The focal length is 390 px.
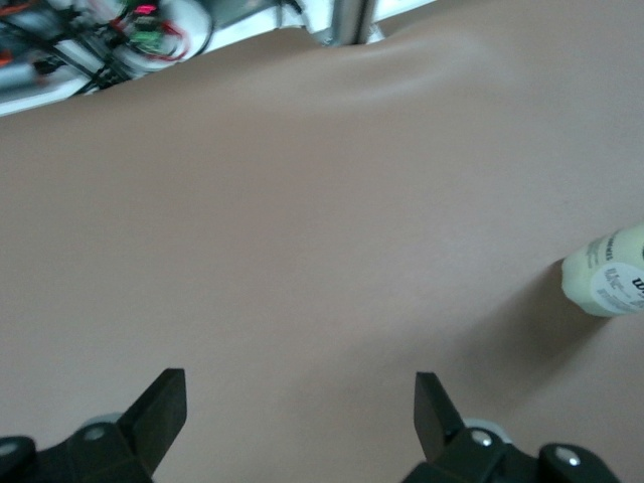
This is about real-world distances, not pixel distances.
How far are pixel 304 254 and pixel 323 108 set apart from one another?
0.173m

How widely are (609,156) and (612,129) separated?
0.132 feet

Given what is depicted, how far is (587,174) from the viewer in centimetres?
44.0

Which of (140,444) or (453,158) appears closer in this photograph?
(140,444)

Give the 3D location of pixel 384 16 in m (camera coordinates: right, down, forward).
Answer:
(0.076, -0.291, 0.491)

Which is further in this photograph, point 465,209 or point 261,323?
point 465,209

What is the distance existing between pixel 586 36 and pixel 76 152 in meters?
0.635

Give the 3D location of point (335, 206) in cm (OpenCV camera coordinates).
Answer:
(1.1, -4.0, 39.8)

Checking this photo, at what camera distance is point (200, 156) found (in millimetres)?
403

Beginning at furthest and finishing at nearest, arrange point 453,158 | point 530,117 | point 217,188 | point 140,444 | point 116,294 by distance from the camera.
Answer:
point 530,117, point 453,158, point 217,188, point 116,294, point 140,444

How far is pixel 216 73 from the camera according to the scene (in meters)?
0.437

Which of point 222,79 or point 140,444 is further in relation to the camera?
point 222,79

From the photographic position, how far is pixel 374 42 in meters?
0.473

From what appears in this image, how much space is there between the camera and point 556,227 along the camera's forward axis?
1.361ft

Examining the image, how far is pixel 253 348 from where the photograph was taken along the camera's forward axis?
0.347 metres

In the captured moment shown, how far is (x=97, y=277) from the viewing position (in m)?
0.354

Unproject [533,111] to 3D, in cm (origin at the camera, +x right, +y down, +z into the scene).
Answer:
(25.0, -16.1, 46.4)

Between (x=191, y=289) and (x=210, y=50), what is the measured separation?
0.279 metres

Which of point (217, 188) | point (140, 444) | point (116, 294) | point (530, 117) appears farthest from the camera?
point (530, 117)

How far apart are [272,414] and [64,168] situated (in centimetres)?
31.2

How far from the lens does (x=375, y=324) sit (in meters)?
0.363

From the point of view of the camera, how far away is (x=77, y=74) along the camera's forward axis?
0.410 m

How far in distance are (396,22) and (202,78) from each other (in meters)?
0.253
